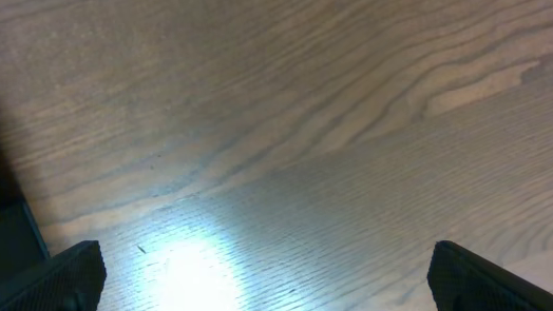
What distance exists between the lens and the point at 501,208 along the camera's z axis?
1.168 ft

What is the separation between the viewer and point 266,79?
0.302 metres

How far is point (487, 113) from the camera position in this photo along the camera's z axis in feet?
1.098

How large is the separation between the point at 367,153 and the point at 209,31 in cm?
18.2

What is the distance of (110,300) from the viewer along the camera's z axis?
1.057 ft

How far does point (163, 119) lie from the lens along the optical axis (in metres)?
0.298

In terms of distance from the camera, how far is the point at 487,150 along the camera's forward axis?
0.342m

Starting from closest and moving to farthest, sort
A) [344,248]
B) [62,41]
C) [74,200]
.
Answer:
[62,41] < [74,200] < [344,248]

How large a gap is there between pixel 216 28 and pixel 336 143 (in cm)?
14.8

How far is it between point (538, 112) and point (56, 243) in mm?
476

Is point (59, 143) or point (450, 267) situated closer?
point (450, 267)

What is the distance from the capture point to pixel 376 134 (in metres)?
0.325

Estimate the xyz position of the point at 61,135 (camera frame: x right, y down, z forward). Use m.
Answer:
(-0.187, -0.017, 0.289)

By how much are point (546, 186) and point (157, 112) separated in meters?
0.390

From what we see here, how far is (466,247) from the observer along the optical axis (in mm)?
359

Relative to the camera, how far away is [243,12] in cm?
28.9

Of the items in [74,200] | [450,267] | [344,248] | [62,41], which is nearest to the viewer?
[450,267]

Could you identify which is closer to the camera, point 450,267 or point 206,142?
point 450,267

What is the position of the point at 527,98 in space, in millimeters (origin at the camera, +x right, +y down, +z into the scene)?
(243, -56, 337)

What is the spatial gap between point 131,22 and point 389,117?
9.63 inches

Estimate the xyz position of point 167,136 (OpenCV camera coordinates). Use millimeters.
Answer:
(-97, -17, 301)

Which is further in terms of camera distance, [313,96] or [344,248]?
[344,248]

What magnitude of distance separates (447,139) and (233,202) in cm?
21.4
